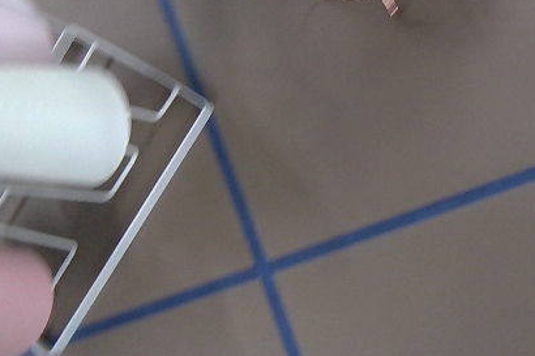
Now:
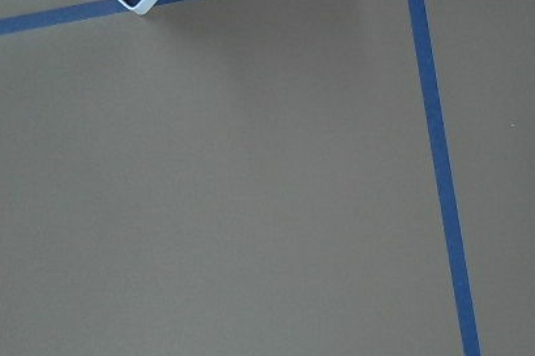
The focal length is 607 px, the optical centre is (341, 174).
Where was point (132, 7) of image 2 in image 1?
[49, 350]
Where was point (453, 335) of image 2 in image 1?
out of view
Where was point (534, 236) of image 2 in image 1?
out of view
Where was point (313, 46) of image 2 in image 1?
out of view
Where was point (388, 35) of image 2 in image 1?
[259, 344]
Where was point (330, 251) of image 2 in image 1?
out of view
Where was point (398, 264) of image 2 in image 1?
out of view
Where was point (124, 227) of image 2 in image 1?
out of view
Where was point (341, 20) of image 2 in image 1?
[218, 336]
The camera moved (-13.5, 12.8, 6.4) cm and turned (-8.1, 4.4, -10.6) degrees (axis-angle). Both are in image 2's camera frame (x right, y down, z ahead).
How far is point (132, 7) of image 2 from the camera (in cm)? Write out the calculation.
Match in image 1: (49, 350)
Lens distortion: small
With the camera's turn undone = (49, 350) rotated by (8.1, -4.4, 10.6) degrees = (-23, 205)
Shift in y = 205 − 7 = 198 px
Pixels from centre = 205 − 174 = 31 px
Depth = (focal length × move down − pixels from centre × move ahead) / shift = (607 × 12.8 − 31 × 6.4) / 198 = (7769.6 − 198.4) / 198 = 7571.2 / 198 = 38.2 cm
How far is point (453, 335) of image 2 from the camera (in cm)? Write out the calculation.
Match in image 1: out of view, so can't triangulate
Depth by eye ≈ 37.3 cm
